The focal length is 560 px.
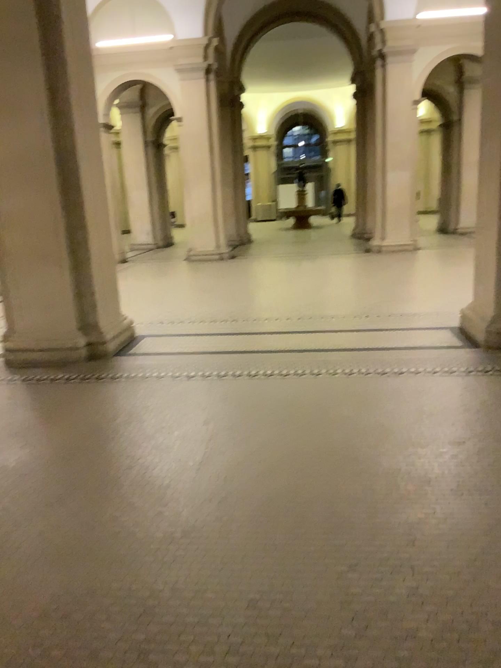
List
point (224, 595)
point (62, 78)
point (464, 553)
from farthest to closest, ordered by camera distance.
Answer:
point (62, 78) > point (464, 553) > point (224, 595)

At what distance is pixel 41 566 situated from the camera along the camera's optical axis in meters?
2.17

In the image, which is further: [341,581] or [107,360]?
[107,360]

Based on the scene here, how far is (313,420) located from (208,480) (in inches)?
37.2

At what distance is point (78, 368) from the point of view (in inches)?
190

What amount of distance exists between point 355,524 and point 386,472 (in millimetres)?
508

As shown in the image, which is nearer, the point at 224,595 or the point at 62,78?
the point at 224,595

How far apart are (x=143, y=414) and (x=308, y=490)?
4.72ft

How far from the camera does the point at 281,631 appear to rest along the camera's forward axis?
5.81ft

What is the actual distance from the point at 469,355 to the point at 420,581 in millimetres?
3103

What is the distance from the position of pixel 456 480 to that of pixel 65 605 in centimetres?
181

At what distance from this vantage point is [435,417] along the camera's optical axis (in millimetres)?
3441

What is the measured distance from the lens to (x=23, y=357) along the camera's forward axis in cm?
497

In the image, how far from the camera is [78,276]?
4898 millimetres

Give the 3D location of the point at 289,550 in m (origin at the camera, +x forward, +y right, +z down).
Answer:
(2.19, 0.16, 0.88)

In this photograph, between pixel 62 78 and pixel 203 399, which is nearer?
pixel 203 399

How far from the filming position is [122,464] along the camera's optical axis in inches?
117

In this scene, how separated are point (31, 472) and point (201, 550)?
122cm

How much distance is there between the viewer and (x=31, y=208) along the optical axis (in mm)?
4746

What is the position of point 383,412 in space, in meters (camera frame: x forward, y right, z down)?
(3.56, 0.86, 0.55)

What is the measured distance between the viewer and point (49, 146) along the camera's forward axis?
15.4 feet

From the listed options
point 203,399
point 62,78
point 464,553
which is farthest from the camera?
point 62,78

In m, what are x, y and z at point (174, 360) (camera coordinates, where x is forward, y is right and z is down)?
(4.87, -0.65, 0.29)
